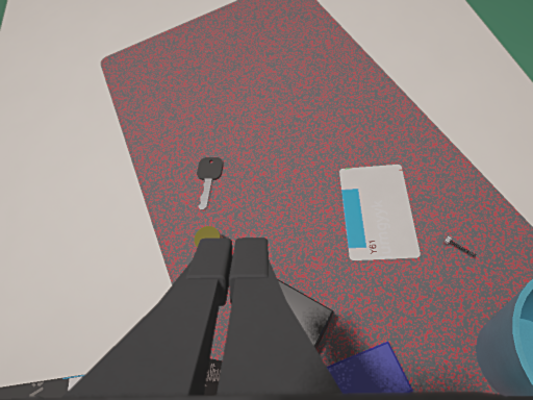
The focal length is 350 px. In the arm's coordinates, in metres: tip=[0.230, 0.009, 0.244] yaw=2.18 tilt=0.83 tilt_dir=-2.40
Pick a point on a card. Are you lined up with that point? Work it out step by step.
Card: pixel (378, 213)
Where the gripper would land if lowered vertically: (281, 320)
Gap right in the picture ~ 0.082 m
Gap up in the picture ~ 0.086 m
Picture right, in the arm's axes = (cos(yaw), sin(yaw)) = (cos(2.18), sin(2.18)) = (-0.572, 0.820)
Picture up, in the arm's axes = (-sin(yaw), cos(yaw)) = (-0.820, -0.572)
Move = gap right * picture right + gap up * picture up = 0.082 * (-0.572, 0.820) + 0.086 * (-0.820, -0.572) = (-0.117, 0.018) m
Target = tip + move = (0.230, 0.009) + (-0.117, 0.018) = (0.113, 0.027) m
Length of the move = sqrt((-0.117)**2 + 0.018**2) = 0.118 m
Lined up (within 0.02 m)? 0.118 >= 0.02, so no
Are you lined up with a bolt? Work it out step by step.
Bolt: pixel (449, 240)
Where the gripper would land if lowered vertically: (281, 320)
Gap right in the picture ~ 0.129 m
Gap up in the picture ~ 0.057 m
Picture right, in the arm's axes = (cos(yaw), sin(yaw)) = (cos(2.18), sin(2.18)) = (-0.572, 0.820)
Picture up, in the arm's axes = (-sin(yaw), cos(yaw)) = (-0.820, -0.572)
Move = gap right * picture right + gap up * picture up = 0.129 * (-0.572, 0.820) + 0.057 * (-0.820, -0.572) = (-0.121, 0.073) m
Target = tip + move = (0.230, 0.009) + (-0.121, 0.073) = (0.109, 0.082) m
Length of the move = sqrt((-0.121)**2 + 0.073**2) = 0.141 m
Lined up (within 0.02 m)? 0.141 >= 0.02, so no
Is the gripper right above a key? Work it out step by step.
Key: pixel (208, 175)
Where the gripper would land if lowered vertically: (281, 320)
Gap right in the picture ~ -0.068 m
Gap up in the picture ~ 0.137 m
Picture right, in the arm's axes = (cos(yaw), sin(yaw)) = (cos(2.18), sin(2.18)) = (-0.572, 0.820)
Picture up, in the arm's axes = (-sin(yaw), cos(yaw)) = (-0.820, -0.572)
Move = gap right * picture right + gap up * picture up = -0.068 * (-0.572, 0.820) + 0.137 * (-0.820, -0.572) = (-0.073, -0.134) m
Target = tip + move = (0.230, 0.009) + (-0.073, -0.134) = (0.157, -0.125) m
Length of the move = sqrt((-0.073)**2 + (-0.134)**2) = 0.153 m
Lined up (within 0.02 m)? 0.153 >= 0.02, so no
